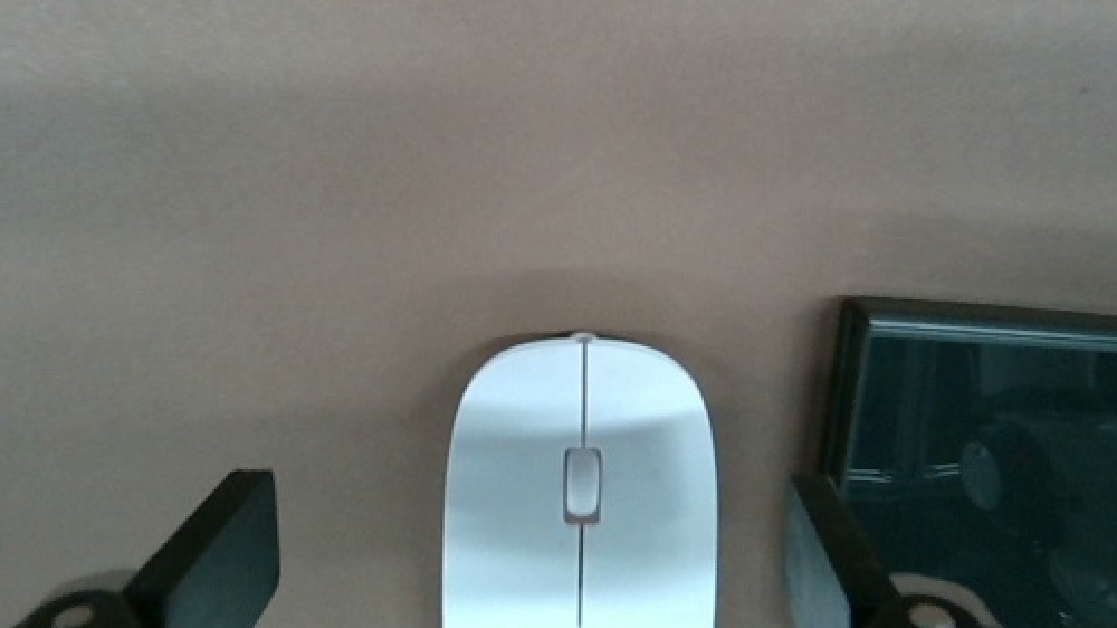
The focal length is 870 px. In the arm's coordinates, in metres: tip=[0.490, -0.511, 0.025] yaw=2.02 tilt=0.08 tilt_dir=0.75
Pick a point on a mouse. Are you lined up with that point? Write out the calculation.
Mouse: at (579, 530)
Spot straight below the gripper: (532, 512)
Error right in the image ~ 0.009 m
Error up in the image ~ -0.003 m
Image right, in the arm's axes = (cos(yaw), sin(yaw)) = (cos(2.02), sin(2.02)) = (-0.434, 0.901)
Image up, in the arm's axes = (-sin(yaw), cos(yaw)) = (-0.901, -0.434)
Move = error right * image right + error up * image up = 0.009 * (-0.434, 0.901) + (-0.003) * (-0.901, -0.434) = (-0.001, 0.009) m
Target = tip + move = (0.490, -0.511) + (-0.001, 0.009) = (0.489, -0.502) m
Distance to move = sqrt((-0.001)**2 + 0.009**2) = 0.009 m
Lined up (within 0.02 m)? 0.009 < 0.02, so yes
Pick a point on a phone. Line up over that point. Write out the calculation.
Phone: at (1010, 472)
Spot straight below the gripper: (532, 512)
Error right in the image ~ 0.100 m
Error up in the image ~ 0.000 m
Image right, in the arm's axes = (cos(yaw), sin(yaw)) = (cos(2.02), sin(2.02)) = (-0.434, 0.901)
Image up, in the arm's axes = (-sin(yaw), cos(yaw)) = (-0.901, -0.434)
Move = error right * image right + error up * image up = 0.100 * (-0.434, 0.901) + 0.000 * (-0.901, -0.434) = (-0.043, 0.090) m
Target = tip + move = (0.490, -0.511) + (-0.043, 0.090) = (0.447, -0.421) m
Distance to move = sqrt((-0.043)**2 + 0.090**2) = 0.100 m
Lined up before moving (within 0.02 m)? 0.100 >= 0.02, so no
